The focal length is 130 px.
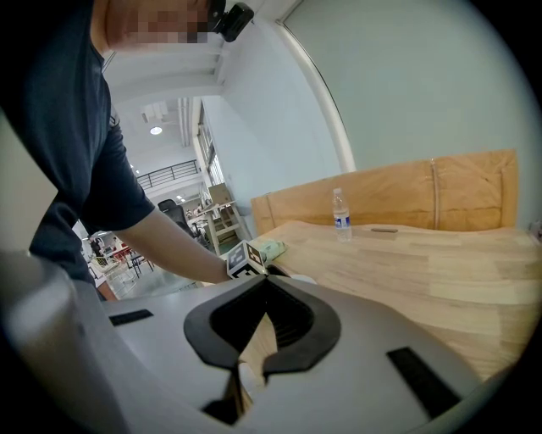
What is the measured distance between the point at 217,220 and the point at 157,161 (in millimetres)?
5011

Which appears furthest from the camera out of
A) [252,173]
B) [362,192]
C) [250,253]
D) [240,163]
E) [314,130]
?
[240,163]

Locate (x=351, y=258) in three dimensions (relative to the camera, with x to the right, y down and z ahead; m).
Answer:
(0.281, 0.157, 0.395)

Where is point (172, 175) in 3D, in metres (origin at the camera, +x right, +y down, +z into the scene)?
(-4.485, -1.753, 4.854)

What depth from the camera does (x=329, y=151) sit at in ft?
2.20

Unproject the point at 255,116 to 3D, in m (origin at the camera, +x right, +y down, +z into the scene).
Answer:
(-0.160, -0.995, 1.113)

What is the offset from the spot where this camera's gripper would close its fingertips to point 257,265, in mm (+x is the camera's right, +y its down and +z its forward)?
(-23, 58, 160)

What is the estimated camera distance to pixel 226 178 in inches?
99.08

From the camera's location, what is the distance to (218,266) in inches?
11.14

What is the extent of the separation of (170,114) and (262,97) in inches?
236.29

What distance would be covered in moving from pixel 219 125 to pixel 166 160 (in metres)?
4.67

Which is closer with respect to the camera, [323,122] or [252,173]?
[323,122]

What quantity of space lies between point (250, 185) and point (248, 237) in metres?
0.74

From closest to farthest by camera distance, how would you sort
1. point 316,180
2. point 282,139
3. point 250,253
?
point 250,253 < point 316,180 < point 282,139

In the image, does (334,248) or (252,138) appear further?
(252,138)

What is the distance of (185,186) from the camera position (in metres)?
5.18

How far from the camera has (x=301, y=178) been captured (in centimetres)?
94.4

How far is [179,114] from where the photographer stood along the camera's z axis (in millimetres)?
3757

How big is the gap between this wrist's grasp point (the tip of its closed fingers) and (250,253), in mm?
183

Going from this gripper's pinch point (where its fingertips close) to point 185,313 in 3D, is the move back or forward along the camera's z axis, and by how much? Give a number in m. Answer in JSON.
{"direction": "back", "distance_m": 0.058}

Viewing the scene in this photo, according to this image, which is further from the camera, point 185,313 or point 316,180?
point 316,180

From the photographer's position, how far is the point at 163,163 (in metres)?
4.53

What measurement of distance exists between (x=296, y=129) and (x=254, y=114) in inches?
24.84

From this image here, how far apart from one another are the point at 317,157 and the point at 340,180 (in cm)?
22.9

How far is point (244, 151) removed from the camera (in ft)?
5.05

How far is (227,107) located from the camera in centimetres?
152.3

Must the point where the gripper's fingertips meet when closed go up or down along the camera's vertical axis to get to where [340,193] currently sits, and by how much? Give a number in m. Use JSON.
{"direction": "up", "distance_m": 0.137}
